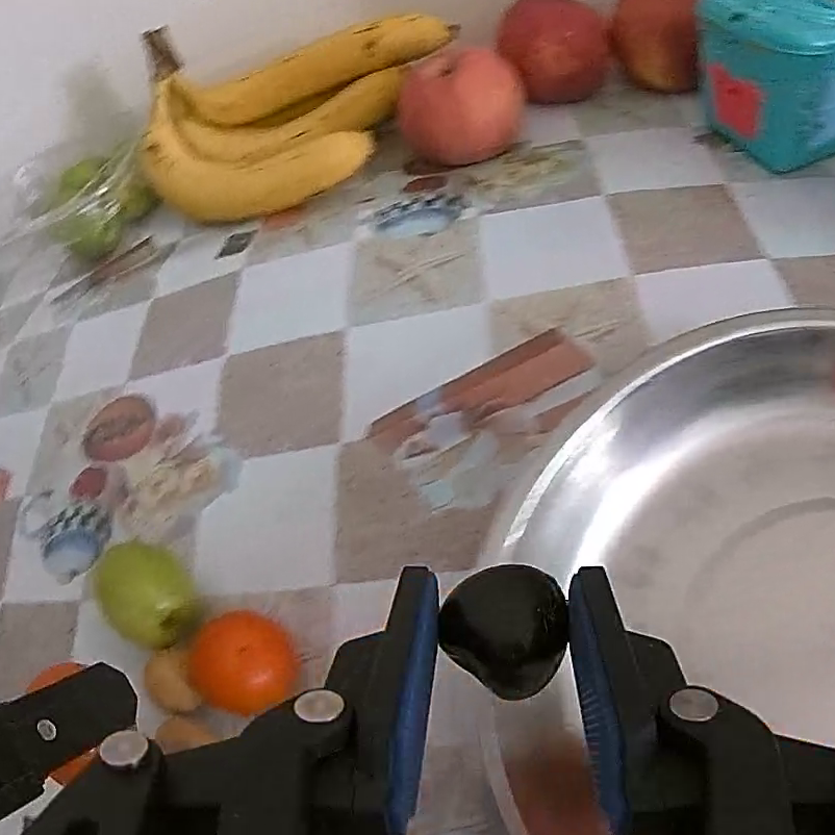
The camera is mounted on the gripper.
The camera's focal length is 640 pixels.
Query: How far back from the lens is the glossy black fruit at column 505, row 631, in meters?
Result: Approximately 0.117 meters.
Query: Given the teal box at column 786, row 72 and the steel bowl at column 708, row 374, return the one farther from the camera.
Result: The teal box.
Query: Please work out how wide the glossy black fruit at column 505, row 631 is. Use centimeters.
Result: Approximately 2.6 centimeters.
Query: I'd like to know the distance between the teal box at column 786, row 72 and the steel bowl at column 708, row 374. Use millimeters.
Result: Approximately 168 millimeters.
